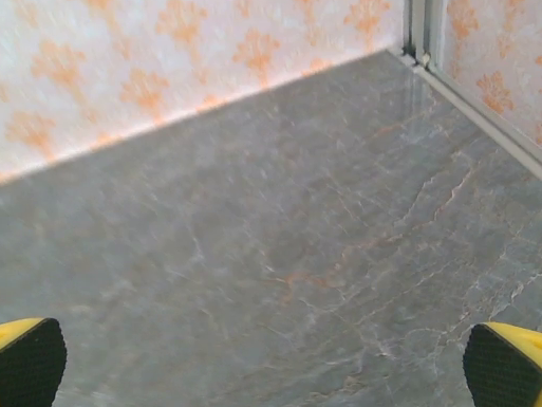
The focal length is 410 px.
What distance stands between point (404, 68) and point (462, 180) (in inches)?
7.32

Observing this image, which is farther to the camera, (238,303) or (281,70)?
(281,70)

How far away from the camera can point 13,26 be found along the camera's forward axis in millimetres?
401

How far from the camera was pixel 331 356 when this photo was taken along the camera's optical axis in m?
0.267

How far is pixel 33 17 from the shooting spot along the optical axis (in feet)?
1.313

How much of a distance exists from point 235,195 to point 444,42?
1.100ft

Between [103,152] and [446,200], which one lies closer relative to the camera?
[446,200]

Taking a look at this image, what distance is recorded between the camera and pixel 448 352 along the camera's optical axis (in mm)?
254

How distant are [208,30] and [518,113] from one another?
0.343m

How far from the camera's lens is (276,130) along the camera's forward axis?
43.7 cm

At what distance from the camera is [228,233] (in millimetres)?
355

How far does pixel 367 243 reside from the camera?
0.319m

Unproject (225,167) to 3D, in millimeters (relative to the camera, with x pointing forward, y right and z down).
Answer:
(414, -46, -36)

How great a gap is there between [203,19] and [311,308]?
0.335 metres

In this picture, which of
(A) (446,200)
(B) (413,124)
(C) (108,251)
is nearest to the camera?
(A) (446,200)

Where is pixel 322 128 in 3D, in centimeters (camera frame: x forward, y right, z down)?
(42.4, 5.3, -7.7)

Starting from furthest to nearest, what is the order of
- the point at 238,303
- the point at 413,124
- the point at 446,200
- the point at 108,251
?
the point at 413,124 → the point at 108,251 → the point at 446,200 → the point at 238,303

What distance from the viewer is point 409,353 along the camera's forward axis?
258 mm

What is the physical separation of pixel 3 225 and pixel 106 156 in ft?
0.414

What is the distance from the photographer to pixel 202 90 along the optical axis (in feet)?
1.651

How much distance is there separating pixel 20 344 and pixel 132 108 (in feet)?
1.491

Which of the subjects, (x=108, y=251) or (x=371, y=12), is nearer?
(x=108, y=251)

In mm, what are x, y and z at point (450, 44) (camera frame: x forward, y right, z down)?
(492, 217, -192)
